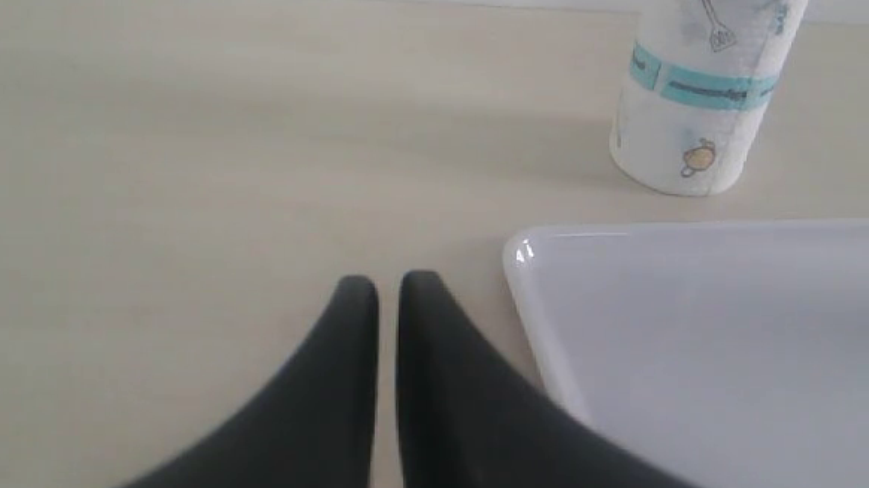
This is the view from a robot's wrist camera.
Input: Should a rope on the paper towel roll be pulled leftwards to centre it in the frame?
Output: Yes.
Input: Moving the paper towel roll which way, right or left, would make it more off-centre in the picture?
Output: Right.
